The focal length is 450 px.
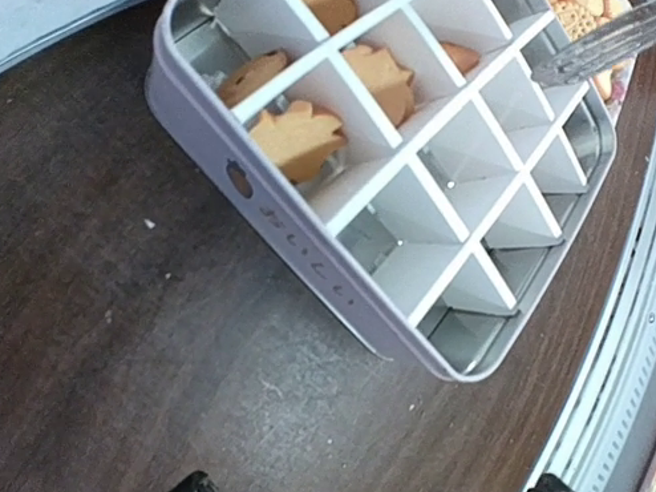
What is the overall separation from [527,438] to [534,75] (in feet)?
0.75

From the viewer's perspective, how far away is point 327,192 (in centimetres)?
16.9

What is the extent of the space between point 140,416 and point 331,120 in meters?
0.14

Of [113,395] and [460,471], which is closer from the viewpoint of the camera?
[113,395]

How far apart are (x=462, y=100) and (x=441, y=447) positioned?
0.598ft

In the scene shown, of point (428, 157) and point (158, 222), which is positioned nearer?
point (158, 222)

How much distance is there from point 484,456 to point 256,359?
0.528ft

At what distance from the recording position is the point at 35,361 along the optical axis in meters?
0.14

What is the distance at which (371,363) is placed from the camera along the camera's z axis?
20.9 centimetres

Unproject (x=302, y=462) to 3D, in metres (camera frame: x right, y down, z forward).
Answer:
(-0.013, 0.100, 0.191)

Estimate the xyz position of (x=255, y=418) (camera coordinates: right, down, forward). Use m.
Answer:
(-0.032, 0.074, 0.183)

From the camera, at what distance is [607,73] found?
0.30m

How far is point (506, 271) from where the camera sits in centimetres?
20.9

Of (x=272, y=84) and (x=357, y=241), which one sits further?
(x=357, y=241)

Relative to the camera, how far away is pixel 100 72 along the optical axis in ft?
0.52

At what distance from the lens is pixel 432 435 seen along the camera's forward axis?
225 mm

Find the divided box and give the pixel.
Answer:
(320, 266)

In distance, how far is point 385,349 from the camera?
0.18 m
